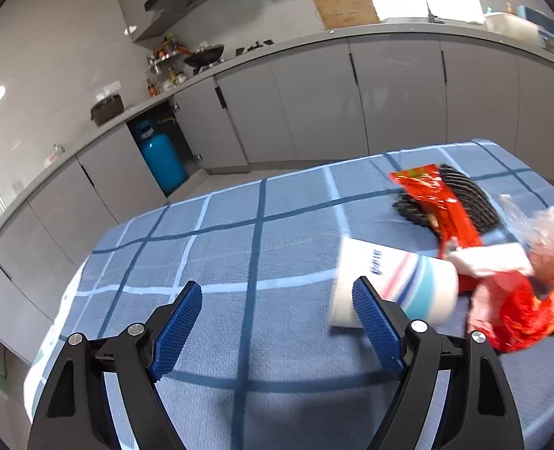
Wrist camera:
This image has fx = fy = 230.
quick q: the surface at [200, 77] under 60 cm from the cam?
no

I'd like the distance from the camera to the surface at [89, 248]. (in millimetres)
1043 mm

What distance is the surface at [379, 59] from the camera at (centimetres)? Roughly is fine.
76 cm

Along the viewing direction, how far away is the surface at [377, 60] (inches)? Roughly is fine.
30 in

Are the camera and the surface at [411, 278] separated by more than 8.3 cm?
yes

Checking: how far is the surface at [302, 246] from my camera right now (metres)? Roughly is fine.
0.26 m

